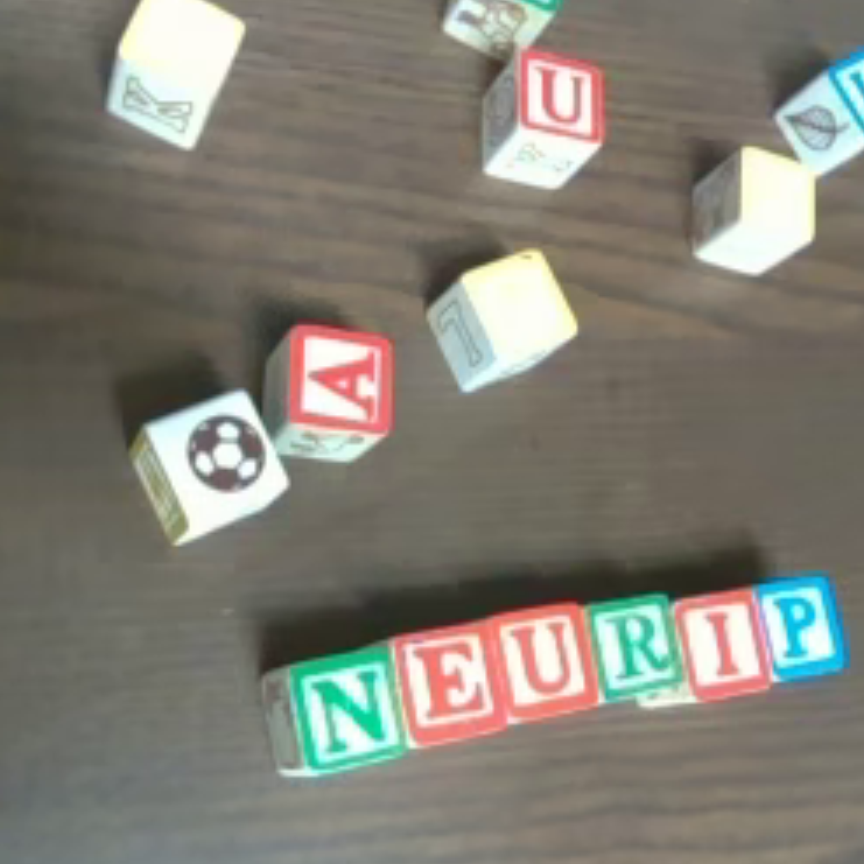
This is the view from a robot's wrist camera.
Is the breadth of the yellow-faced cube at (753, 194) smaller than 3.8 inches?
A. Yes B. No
A

